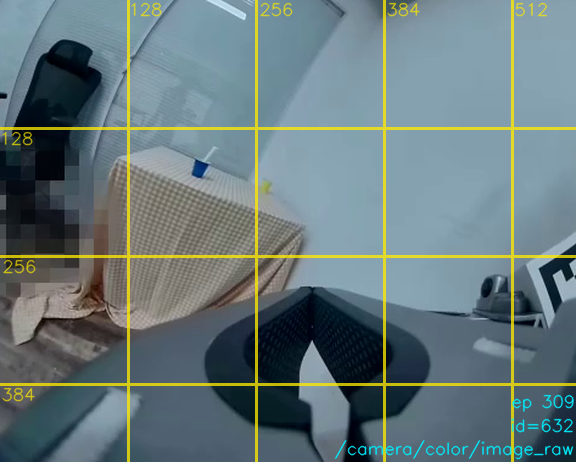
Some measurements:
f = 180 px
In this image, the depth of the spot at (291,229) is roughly 837 mm.
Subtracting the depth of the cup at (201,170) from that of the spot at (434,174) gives -263 mm.
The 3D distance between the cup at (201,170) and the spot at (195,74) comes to 750 mm.
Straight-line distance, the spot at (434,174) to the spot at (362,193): 284 mm.
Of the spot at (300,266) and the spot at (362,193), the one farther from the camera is the spot at (300,266).
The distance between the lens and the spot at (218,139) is 1102 mm.
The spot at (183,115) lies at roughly 961 mm from the camera.
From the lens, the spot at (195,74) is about 863 mm away.
